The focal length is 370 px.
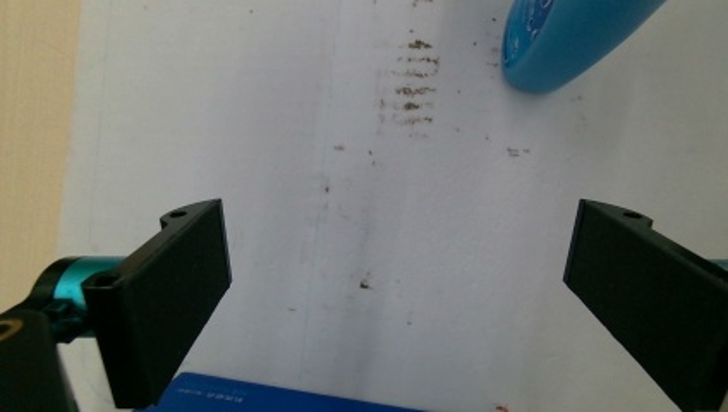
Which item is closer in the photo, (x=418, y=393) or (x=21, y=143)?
(x=418, y=393)

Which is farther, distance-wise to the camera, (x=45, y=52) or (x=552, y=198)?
(x=45, y=52)

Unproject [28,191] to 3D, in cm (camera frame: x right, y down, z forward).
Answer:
(-27.6, -1.2, 30.4)

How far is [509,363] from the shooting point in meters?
0.27

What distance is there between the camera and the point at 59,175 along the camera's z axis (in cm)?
30.0

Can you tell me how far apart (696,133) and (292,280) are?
30.6cm

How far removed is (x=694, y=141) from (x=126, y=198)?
0.42 m

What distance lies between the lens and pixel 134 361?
65 millimetres

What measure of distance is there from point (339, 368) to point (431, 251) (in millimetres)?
111

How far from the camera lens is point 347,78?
274 mm

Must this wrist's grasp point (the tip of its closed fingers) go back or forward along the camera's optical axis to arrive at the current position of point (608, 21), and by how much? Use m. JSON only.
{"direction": "forward", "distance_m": 0.055}

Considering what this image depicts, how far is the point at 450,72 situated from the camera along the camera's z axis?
269 mm

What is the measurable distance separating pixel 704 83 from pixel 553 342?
21.0 centimetres

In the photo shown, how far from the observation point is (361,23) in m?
0.27

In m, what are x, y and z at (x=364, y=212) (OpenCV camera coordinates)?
(0.000, 0.005, 0.274)

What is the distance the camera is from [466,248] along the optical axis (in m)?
0.27

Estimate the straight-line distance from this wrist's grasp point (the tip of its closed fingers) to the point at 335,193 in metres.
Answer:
0.17

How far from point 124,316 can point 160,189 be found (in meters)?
0.25

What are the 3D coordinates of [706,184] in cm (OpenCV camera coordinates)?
(23.9, -1.5, 25.9)

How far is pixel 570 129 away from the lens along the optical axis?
10.41 inches

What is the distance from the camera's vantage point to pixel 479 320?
10.58 inches

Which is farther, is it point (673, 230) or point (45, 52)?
point (45, 52)

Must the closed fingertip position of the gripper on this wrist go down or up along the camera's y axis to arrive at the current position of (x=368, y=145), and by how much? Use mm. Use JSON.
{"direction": "up", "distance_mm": 52}

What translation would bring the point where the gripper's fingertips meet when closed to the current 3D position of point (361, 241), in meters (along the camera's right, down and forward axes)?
(-0.012, 0.019, 0.160)

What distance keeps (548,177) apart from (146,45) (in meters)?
0.32
